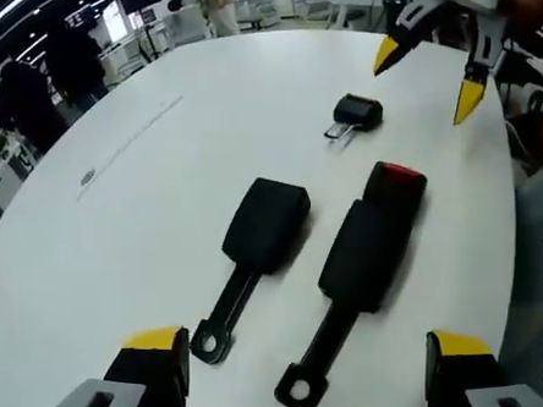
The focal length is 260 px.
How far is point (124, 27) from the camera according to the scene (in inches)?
118.11

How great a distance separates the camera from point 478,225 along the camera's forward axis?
0.174 metres

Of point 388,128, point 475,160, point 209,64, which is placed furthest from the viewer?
point 209,64

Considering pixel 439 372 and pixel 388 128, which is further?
pixel 388 128

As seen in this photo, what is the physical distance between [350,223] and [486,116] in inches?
11.35

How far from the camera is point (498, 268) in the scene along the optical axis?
0.480 ft

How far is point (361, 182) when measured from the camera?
0.761 ft

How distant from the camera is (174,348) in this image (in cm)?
8.4

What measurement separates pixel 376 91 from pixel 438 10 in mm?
162

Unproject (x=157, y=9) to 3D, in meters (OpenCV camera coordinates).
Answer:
(-1.581, -2.492, 2.426)

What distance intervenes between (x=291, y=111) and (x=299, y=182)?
129mm

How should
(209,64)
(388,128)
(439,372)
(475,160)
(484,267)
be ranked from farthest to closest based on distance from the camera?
1. (209,64)
2. (388,128)
3. (475,160)
4. (484,267)
5. (439,372)

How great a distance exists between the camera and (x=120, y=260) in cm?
24.1

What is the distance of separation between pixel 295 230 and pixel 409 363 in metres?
0.135

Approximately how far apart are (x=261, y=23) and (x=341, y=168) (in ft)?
14.062

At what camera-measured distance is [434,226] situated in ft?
0.611

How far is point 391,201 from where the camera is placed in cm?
18.5

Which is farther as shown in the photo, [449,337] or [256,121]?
[256,121]

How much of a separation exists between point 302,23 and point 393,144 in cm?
363.1

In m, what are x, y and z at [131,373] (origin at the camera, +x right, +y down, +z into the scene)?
(-0.051, 0.058, 0.066)

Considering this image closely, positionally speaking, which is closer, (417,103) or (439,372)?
(439,372)

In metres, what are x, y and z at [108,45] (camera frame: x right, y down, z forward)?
(-2.651, -2.429, 2.909)

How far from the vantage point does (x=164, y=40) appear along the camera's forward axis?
108.39 inches
